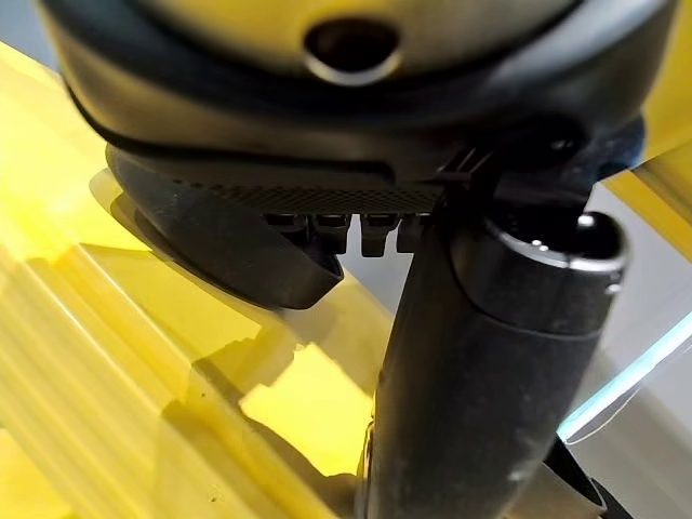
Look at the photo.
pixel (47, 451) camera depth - 103 millimeters.
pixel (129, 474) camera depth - 91 millimeters.
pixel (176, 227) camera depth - 122 millimeters.
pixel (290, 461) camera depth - 91 millimeters.
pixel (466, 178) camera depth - 61 millimeters.
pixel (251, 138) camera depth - 50 millimeters.
